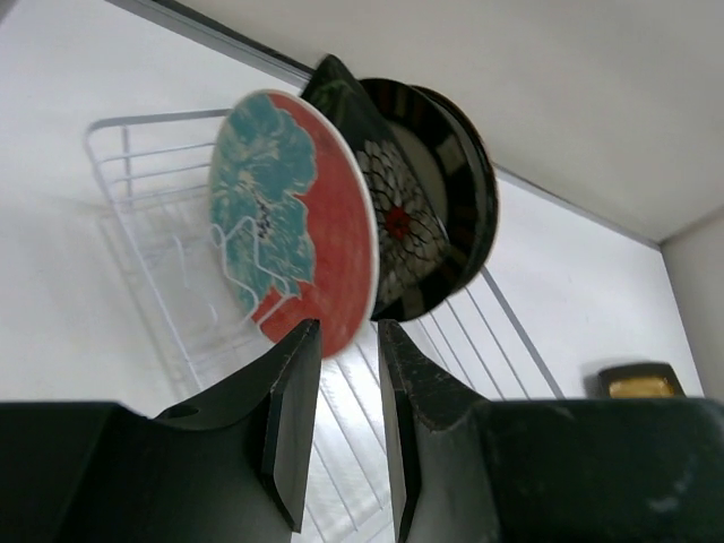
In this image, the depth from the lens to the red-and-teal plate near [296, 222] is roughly 13.9 in.
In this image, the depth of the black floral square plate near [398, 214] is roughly 13.8 in.
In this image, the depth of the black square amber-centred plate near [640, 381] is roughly 26.1 in.
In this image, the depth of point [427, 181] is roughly 14.5 in.
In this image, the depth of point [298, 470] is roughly 4.1 in.
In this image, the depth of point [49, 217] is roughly 15.3 in.
